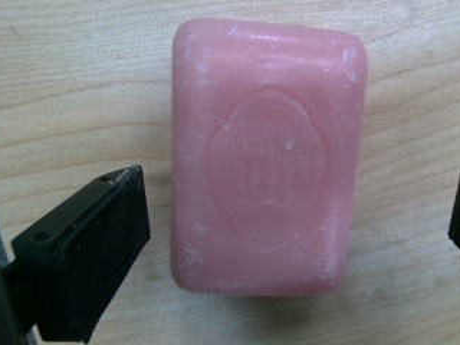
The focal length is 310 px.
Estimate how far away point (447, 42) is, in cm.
11.0
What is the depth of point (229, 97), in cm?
7.7
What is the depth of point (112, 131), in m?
0.11
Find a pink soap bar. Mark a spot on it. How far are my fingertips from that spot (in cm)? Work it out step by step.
Where the fingertips would meet: at (294, 190), depth ≈ 11.2 cm
Pink soap bar: at (269, 78), depth ≈ 7.7 cm
Ahead = object depth - fingertip depth = 7.7 - 11.2 = -3.5 cm
Right of the fingertips ≈ -0.9 cm
Down from the fingertips ≈ -3.0 cm
Straight-line distance = √(ahead² + right² + down²) = √((-3.5)² + (-0.9)² + (-3.0)²) = 4.7 cm
